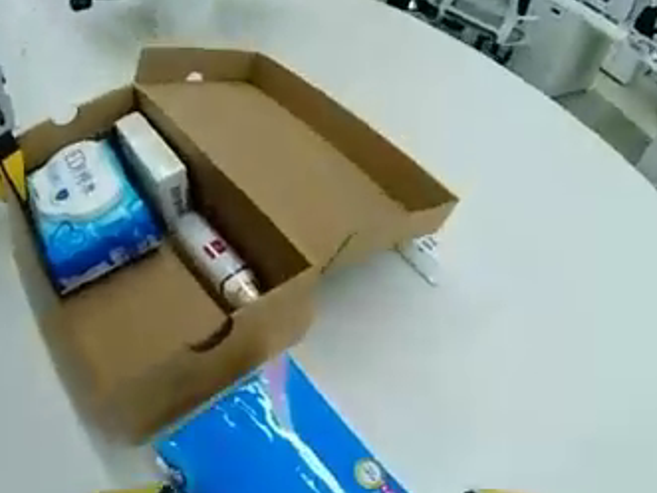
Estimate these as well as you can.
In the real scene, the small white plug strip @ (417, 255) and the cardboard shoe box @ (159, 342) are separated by 0.246 meters, point to point.
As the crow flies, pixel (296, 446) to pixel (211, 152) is 0.224 meters.
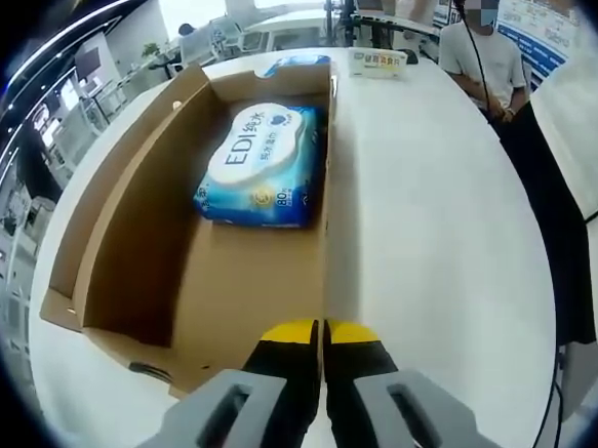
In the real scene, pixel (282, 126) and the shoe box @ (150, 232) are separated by 0.148 meters, point to point.
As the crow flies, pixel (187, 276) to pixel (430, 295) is 0.217 meters.
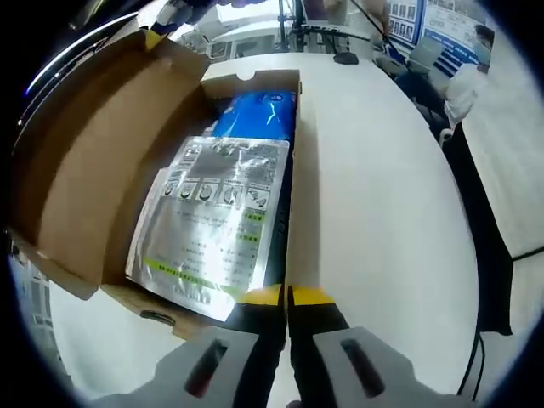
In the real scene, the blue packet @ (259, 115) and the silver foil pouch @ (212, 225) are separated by 0.135 meters, point to point.
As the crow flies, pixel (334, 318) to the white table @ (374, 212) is 0.151 meters.
